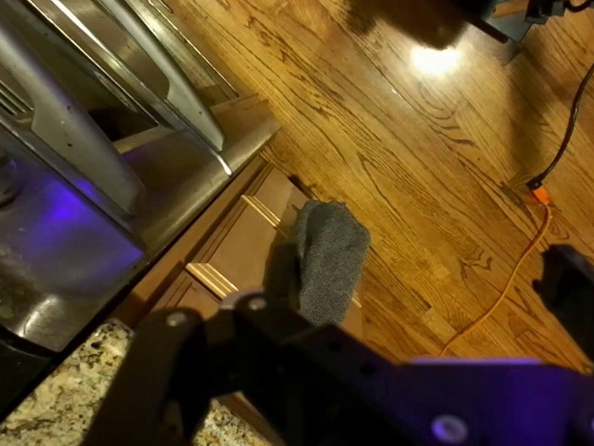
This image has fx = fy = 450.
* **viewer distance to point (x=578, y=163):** 119.0 centimeters
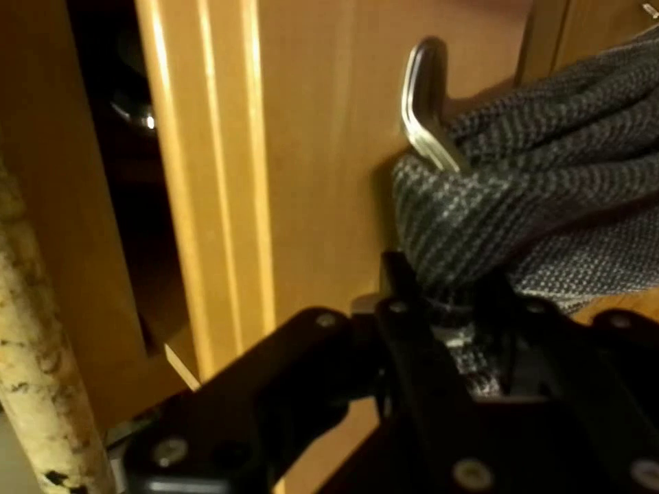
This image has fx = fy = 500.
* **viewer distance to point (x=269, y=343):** 11.2 centimeters
